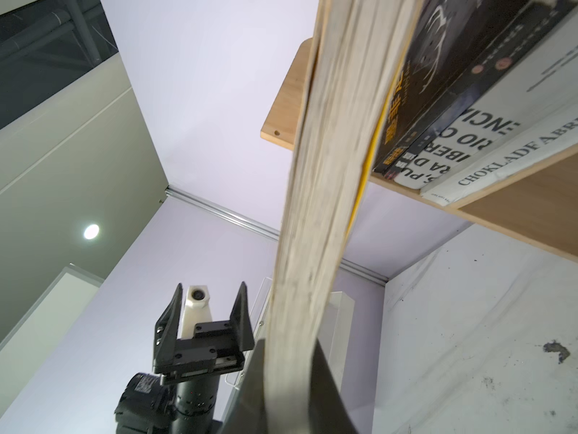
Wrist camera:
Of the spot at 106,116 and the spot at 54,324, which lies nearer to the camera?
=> the spot at 54,324
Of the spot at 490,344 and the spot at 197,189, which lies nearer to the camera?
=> the spot at 490,344
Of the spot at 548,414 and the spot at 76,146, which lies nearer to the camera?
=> the spot at 548,414
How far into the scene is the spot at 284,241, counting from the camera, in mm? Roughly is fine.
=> approx. 59mm
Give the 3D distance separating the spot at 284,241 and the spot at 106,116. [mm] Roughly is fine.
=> approx. 2310mm
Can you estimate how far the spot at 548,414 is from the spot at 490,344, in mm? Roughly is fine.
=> approx. 116mm
